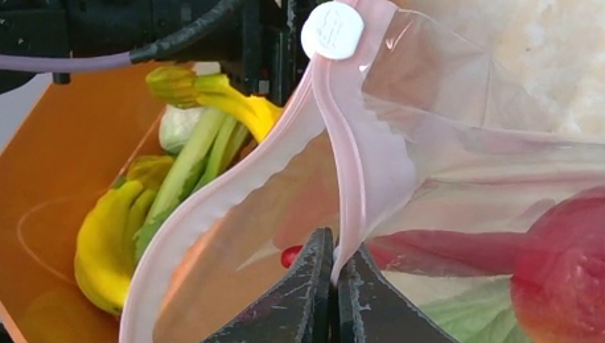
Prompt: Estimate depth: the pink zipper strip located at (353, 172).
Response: 13.6 centimetres

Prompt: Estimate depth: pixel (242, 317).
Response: 9.0 centimetres

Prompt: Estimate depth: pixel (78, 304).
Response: 48.9 centimetres

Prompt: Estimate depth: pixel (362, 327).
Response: 8.4 centimetres

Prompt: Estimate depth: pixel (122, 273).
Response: 48.9 centimetres

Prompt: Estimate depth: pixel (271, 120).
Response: 47.1 centimetres

